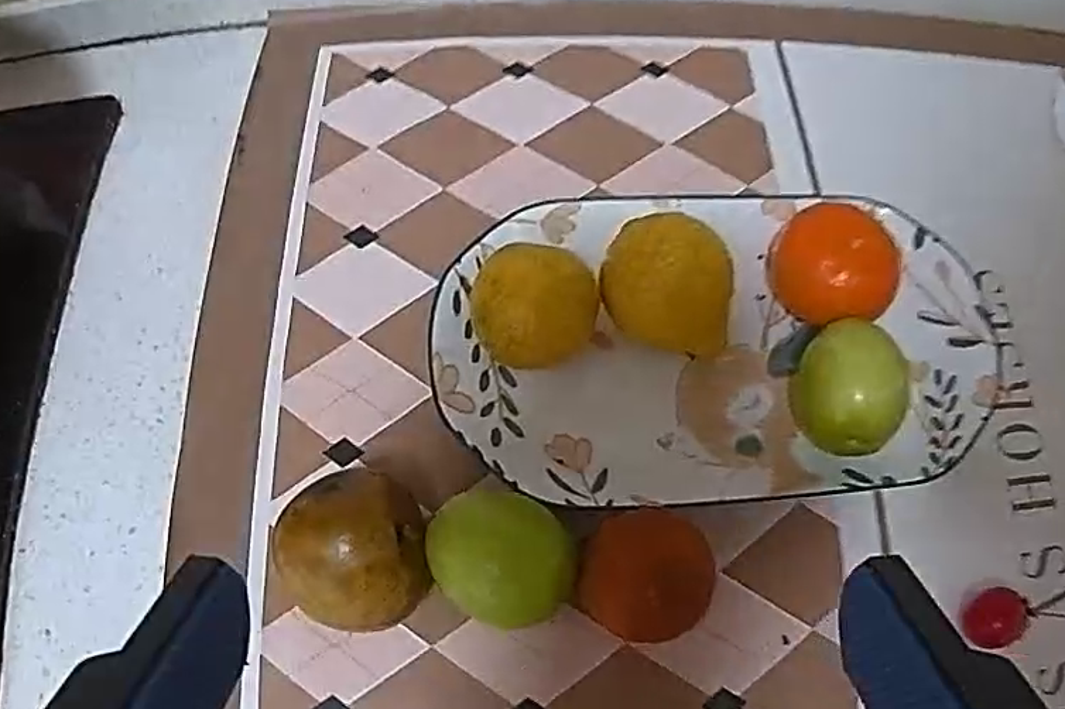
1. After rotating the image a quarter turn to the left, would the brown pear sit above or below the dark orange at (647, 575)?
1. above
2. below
2
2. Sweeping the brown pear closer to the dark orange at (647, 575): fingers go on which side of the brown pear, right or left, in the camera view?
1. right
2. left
2
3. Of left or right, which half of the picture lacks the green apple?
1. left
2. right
1
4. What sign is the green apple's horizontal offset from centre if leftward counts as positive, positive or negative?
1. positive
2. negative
2
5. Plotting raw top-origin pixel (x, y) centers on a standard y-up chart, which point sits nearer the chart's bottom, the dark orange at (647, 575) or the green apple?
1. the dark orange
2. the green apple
2
